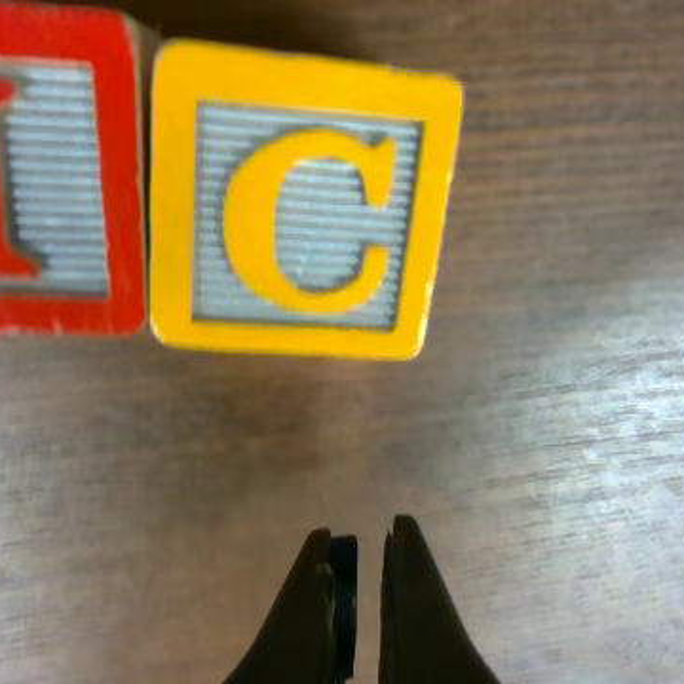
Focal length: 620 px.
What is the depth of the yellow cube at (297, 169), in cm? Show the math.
Physical span: about 3.0 cm
Endpoints: (275, 353), (312, 57)
Span in the image = sqrt((312 - 275)^2 + (353 - 57)^2) = 298 px
Distance from the camera = focal length * physical span / span in the image = 620 * 3.0 / 298 = 6.2 cm
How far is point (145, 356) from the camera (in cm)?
9.8
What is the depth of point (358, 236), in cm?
6.4
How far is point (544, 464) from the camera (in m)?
0.12
